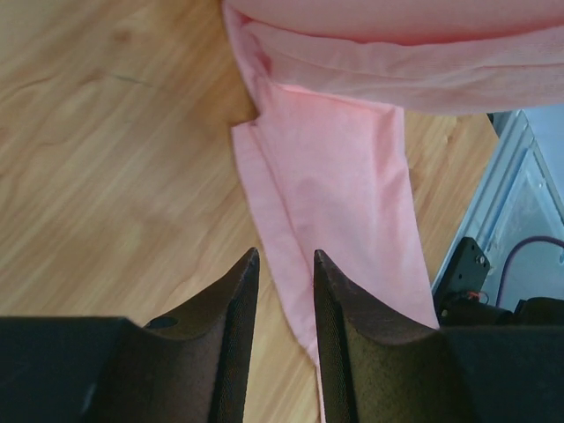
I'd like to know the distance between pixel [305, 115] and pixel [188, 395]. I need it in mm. 232 mm
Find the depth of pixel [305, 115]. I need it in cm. 26.0 cm
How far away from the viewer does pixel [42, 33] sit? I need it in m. 0.174 m
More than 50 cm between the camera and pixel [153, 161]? No
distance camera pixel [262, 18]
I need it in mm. 205 mm
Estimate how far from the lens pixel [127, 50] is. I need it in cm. 19.6 cm
